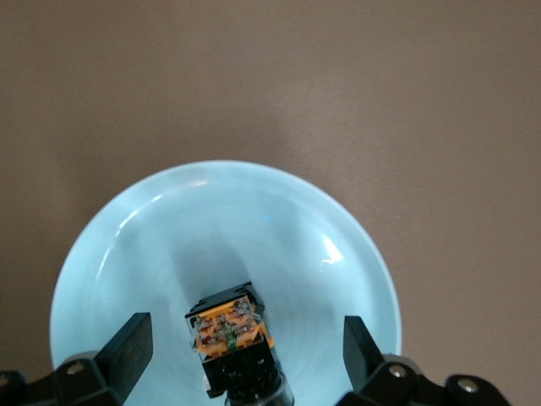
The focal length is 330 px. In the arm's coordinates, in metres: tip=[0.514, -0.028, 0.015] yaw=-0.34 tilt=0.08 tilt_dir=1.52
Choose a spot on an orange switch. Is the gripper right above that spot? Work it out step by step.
Orange switch: pixel (232, 338)
Going straight down, the gripper lands at: (251, 323)
Offset right in the picture ~ -0.008 m
Offset up in the picture ~ -0.003 m
Picture right, in the arm's axes = (cos(yaw), sin(yaw)) = (cos(-0.34), sin(-0.34)) = (0.943, -0.333)
Picture up, in the arm's axes = (-sin(yaw), cos(yaw)) = (0.333, 0.943)
Move = offset right * picture right + offset up * picture up = -0.008 * (0.943, -0.333) + (-0.003) * (0.333, 0.943) = (-0.009, 0.000) m
Target = tip + move = (0.514, -0.028) + (-0.009, 0.000) = (0.505, -0.028) m
Length of the move = sqrt((-0.009)**2 + 0.000**2) = 0.009 m
Lined up (within 0.02 m)? 0.009 < 0.02, so yes
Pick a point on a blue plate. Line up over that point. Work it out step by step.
Blue plate: pixel (169, 245)
Going straight down, the gripper lands at: (251, 323)
Offset right in the picture ~ -0.047 m
Offset up in the picture ~ 0.036 m
Picture right, in the arm's axes = (cos(yaw), sin(yaw)) = (cos(-0.34), sin(-0.34)) = (0.943, -0.333)
Picture up, in the arm's axes = (-sin(yaw), cos(yaw)) = (0.333, 0.943)
Move = offset right * picture right + offset up * picture up = -0.047 * (0.943, -0.333) + 0.036 * (0.333, 0.943) = (-0.032, 0.050) m
Target = tip + move = (0.514, -0.028) + (-0.032, 0.050) = (0.482, 0.022) m
Length of the move = sqrt((-0.032)**2 + 0.050**2) = 0.059 m
Lined up before moving (within 0.02 m)? 0.059 >= 0.02, so no
